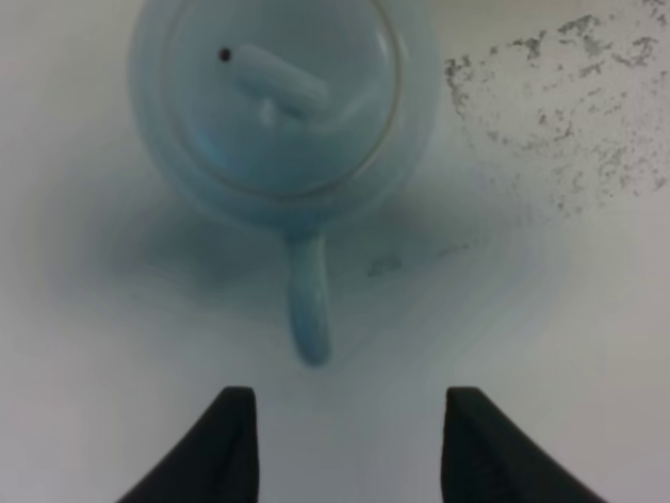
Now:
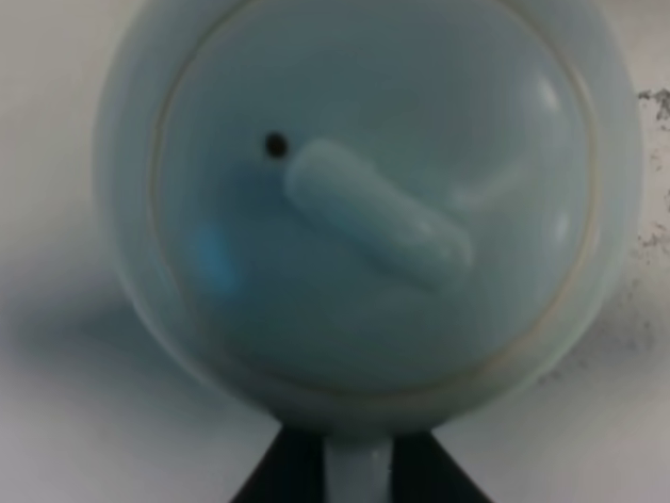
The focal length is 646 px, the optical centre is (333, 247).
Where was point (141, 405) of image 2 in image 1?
[174, 281]
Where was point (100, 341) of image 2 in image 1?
[144, 233]
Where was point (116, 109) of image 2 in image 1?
[158, 58]
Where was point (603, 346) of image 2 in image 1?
[507, 229]
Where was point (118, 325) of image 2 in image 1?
[158, 220]
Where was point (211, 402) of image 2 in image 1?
[226, 277]
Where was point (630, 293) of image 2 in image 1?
[524, 190]
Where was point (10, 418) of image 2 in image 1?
[75, 293]
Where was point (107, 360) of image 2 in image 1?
[149, 247]
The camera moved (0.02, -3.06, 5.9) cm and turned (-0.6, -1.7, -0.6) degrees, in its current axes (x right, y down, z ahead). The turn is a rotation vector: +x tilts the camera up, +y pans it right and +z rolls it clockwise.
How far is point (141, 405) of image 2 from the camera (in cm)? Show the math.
In image 1: (174, 281)
Lens distortion: small
Corrected for the turn = (174, 281) rotated by (0.6, 1.7, 0.6) degrees = (194, 272)
Parallax in y = 272 - 405 = -133 px
Pixels from centre = 272 - 247 = 25 px
Depth = (focal length × move down - pixels from centre × move ahead) / parallax = (646 × (-3.06) - 25 × 5.9) / (-133) = (-1976.76 - 147.5) / (-133) = -2124.26 / (-133) = 16.0 cm
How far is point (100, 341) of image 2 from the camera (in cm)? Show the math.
In image 1: (144, 233)
Lens distortion: small
Corrected for the turn = (144, 233) rotated by (0.6, 1.7, 0.6) degrees = (165, 225)
Parallax in y = 225 - 341 = -116 px
Pixels from centre = 225 - 247 = -22 px
Depth = (focal length × move down - pixels from centre × move ahead) / parallax = (646 × (-3.06) - (-22) × 5.9) / (-116) = (-1976.76 - (-129.8)) / (-116) = -1846.96 / (-116) = 15.9 cm
